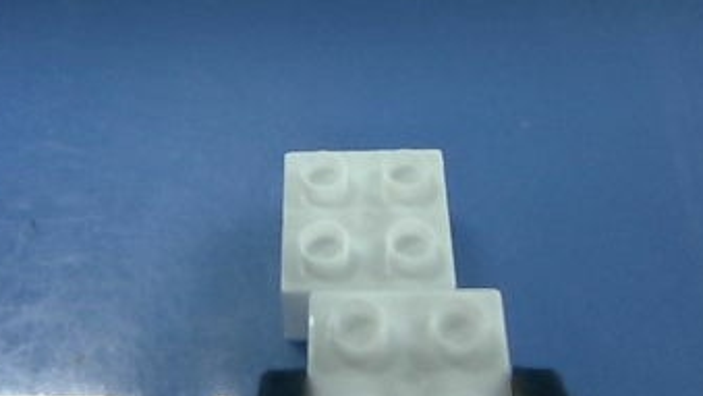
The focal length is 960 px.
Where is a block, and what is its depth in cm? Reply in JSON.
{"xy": [363, 212], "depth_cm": 18.5}
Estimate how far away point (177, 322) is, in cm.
19.3
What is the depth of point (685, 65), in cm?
23.7
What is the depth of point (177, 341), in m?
0.19
